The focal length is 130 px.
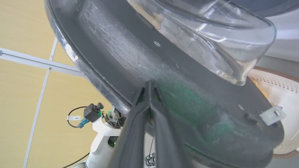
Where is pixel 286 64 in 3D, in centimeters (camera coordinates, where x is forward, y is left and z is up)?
(44.9, -47.7, 6.8)

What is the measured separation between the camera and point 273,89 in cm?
49.1

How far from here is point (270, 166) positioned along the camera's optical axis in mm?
468

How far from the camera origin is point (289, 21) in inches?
10.33

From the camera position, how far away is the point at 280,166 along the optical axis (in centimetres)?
44.9

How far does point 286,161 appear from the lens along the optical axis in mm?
439

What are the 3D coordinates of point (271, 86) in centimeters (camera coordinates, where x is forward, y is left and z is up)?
(49.4, -46.0, -0.8)

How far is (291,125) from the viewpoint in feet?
1.43

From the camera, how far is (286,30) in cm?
29.1

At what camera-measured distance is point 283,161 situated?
444mm

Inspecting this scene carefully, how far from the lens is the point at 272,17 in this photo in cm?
27.3
